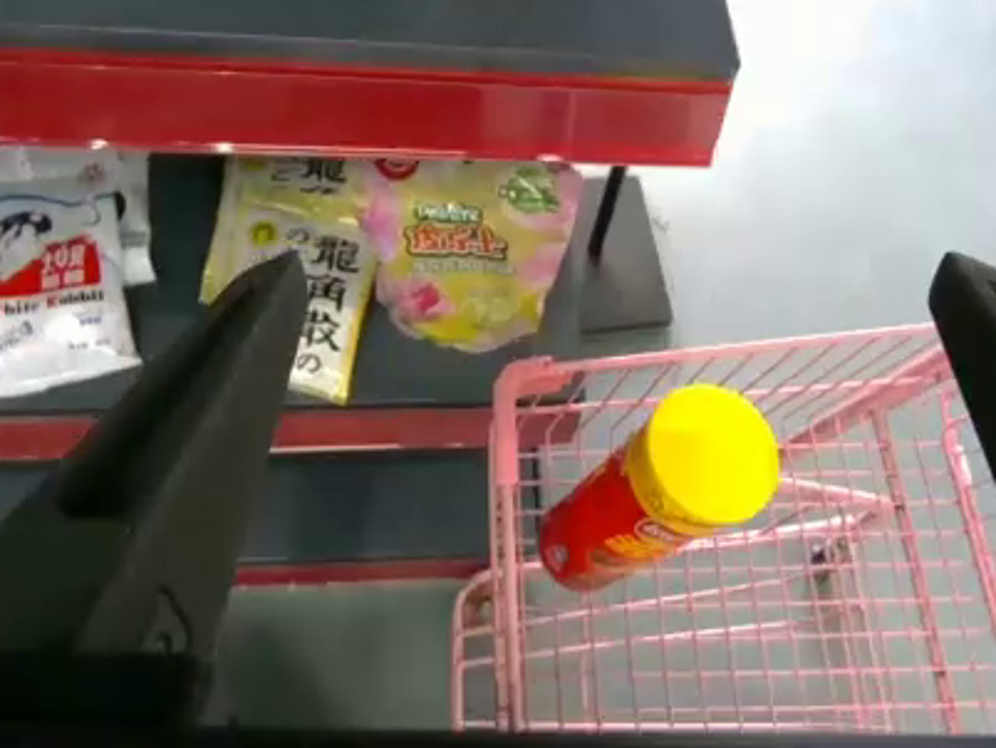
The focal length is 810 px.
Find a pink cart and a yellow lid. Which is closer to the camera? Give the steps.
Pink cart: at (833, 620), depth ≈ 112.1 cm
Yellow lid: at (712, 449), depth ≈ 37.8 cm
Depths: 37.8 < 112.1
Closer to the camera: yellow lid
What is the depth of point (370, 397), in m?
0.67
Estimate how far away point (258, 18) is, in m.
0.31
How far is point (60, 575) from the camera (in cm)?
6.9
